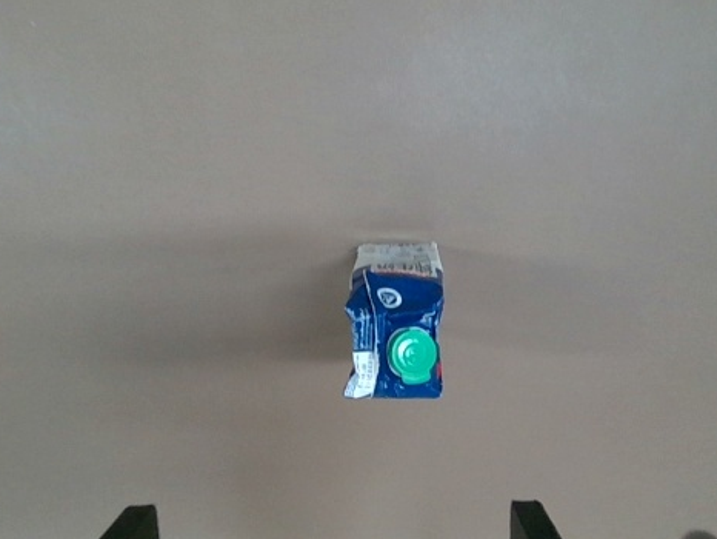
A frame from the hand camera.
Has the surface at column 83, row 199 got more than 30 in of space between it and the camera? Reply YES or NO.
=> NO
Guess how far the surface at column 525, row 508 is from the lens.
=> 5.9 in
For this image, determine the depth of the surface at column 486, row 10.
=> 20.8 in
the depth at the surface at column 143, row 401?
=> 24.7 in
